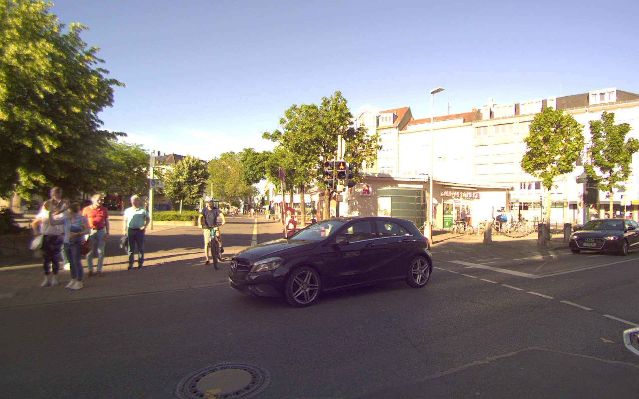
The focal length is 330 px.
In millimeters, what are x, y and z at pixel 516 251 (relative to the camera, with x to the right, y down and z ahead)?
(8360, 2041, 14122)

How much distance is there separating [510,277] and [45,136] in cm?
1210

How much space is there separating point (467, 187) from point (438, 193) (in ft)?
13.5

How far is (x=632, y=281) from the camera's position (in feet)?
23.2

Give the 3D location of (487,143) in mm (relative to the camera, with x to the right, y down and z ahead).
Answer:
(28239, -9511, 55823)

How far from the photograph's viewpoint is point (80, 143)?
9.50 m

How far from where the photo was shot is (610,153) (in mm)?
22183

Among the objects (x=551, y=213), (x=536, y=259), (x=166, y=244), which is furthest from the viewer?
(x=551, y=213)

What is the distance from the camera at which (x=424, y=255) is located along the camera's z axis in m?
6.86

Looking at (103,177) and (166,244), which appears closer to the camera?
(103,177)

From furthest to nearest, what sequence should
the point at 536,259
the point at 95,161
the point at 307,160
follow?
the point at 307,160, the point at 536,259, the point at 95,161

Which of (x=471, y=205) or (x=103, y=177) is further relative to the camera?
(x=471, y=205)

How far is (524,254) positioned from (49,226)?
15106mm

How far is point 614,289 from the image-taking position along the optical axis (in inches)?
251

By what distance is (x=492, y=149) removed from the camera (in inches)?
2189

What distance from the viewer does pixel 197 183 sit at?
102 feet

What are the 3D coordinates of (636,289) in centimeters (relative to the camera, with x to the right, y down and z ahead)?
(617, 166, 642)

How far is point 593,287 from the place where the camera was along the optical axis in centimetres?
658

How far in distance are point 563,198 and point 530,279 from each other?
53.2 metres

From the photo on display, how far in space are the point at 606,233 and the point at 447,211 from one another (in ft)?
49.6

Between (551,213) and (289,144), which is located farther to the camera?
(551,213)

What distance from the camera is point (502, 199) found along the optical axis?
3058cm

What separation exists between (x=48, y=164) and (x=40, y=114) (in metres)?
1.28
